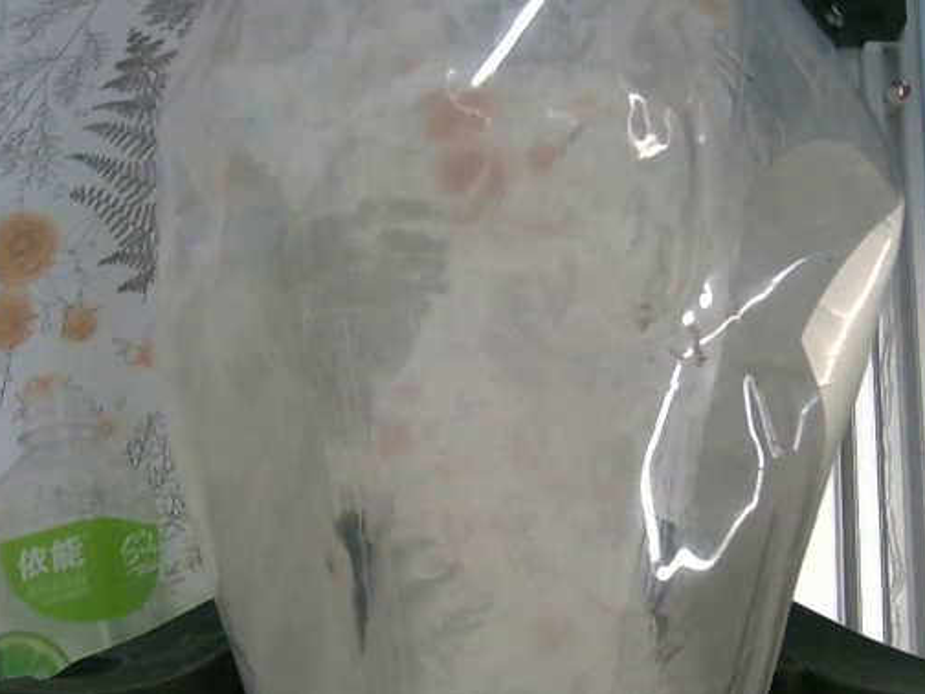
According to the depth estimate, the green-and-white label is 0.279m from the camera.
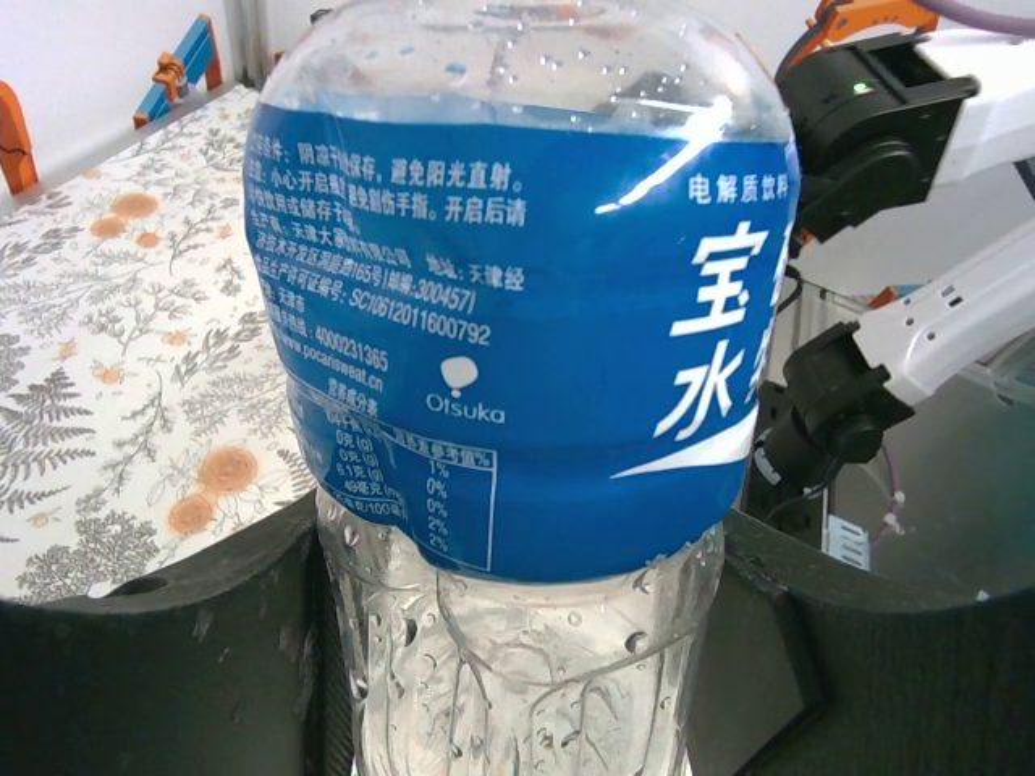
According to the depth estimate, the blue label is 0.058m from the camera.
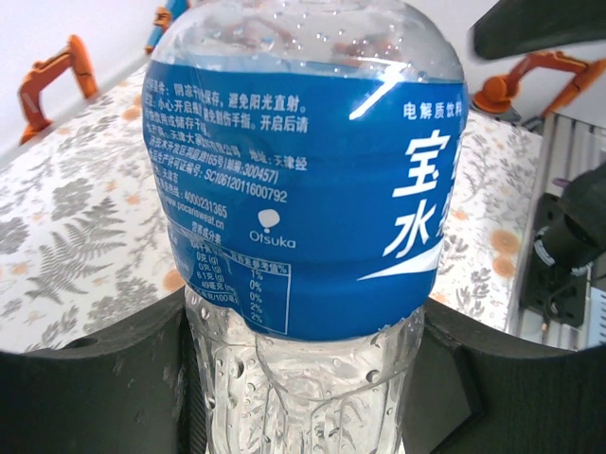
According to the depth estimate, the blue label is 0.058m from the camera.
